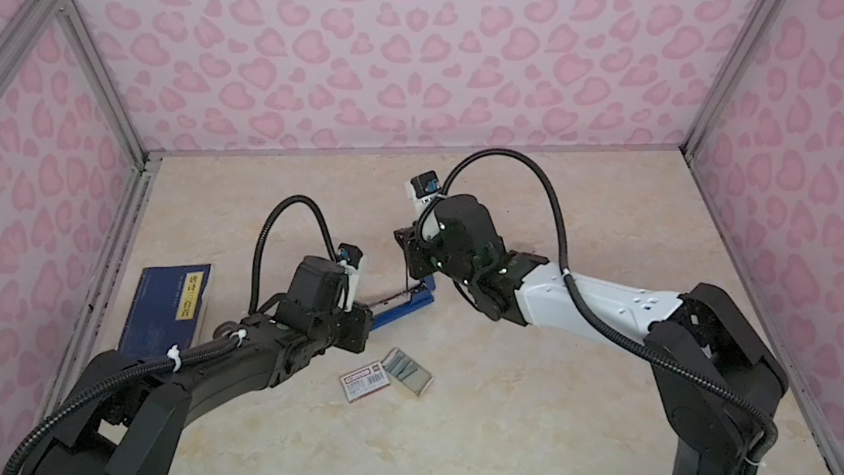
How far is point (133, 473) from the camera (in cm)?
43.8
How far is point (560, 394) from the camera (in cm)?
90.3
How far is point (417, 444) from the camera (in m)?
0.852
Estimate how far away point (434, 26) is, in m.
1.044
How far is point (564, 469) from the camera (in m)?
0.832
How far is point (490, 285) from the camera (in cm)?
69.3
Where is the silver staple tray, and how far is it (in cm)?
(397, 362), 92.7 cm
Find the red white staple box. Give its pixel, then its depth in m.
(358, 383), 0.899 m
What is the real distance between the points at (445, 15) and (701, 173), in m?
0.672
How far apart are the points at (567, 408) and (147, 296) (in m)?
0.714
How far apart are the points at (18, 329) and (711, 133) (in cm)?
132.7
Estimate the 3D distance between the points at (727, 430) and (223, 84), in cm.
97.7
